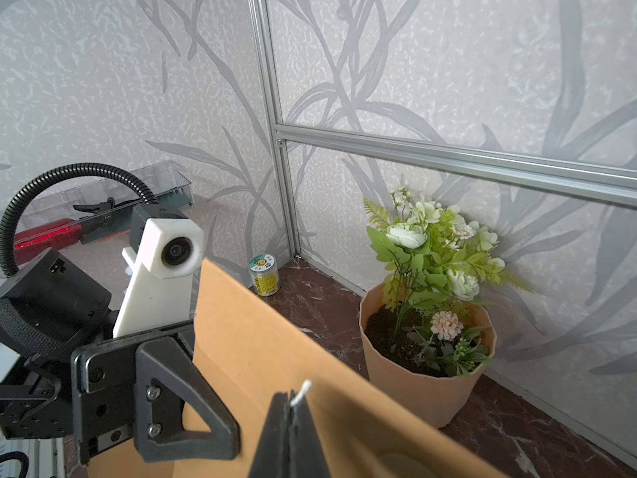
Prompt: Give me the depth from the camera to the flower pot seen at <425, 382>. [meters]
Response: The flower pot seen at <425, 382> sits about 0.412 meters away.

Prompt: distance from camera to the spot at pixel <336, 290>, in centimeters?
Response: Roughly 81.9 centimeters.

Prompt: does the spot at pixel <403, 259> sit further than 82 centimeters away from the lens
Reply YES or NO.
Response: NO.

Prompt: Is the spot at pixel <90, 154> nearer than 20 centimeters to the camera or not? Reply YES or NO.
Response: NO.

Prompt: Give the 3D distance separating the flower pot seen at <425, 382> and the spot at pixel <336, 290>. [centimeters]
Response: Around 42.1 centimeters.

